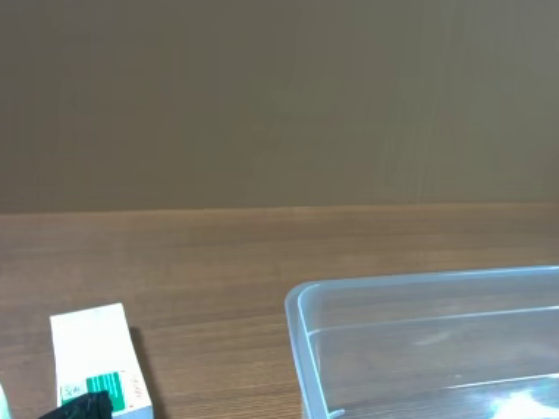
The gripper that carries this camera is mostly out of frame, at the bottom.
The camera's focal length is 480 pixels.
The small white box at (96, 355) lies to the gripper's left.
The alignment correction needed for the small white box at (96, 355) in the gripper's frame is 169 mm to the left and 133 mm down.
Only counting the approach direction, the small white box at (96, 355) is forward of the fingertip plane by 184 mm.
